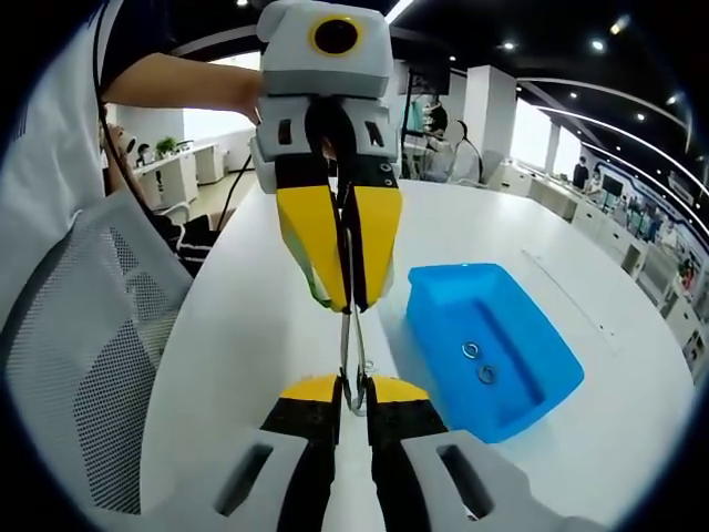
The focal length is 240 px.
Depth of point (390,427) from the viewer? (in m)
The camera is 0.066 meters from point (390,427).
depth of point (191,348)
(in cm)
The depth is 17.6 centimeters.
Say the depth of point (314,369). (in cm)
Point (314,369) sits about 18.2 centimeters away.
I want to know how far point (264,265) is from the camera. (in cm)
Point (264,265) sits about 29.5 centimeters away.
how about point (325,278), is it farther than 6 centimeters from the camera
Yes.
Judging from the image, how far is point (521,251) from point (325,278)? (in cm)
~46.5 centimeters
